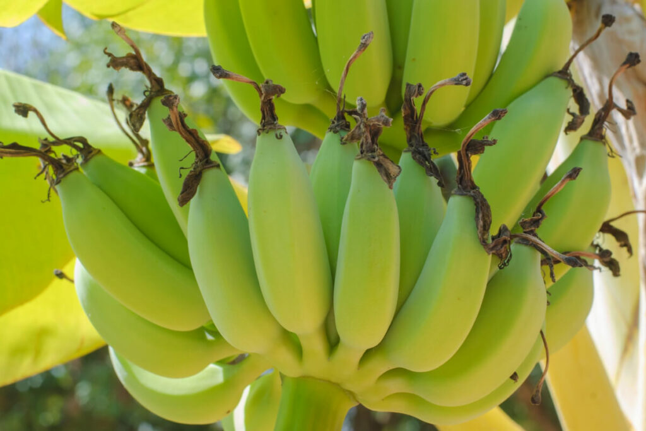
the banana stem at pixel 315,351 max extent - 0.026 m.
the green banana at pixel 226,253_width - 0.032 m.
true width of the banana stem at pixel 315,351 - 0.014 m.
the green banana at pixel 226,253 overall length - 0.158 m.
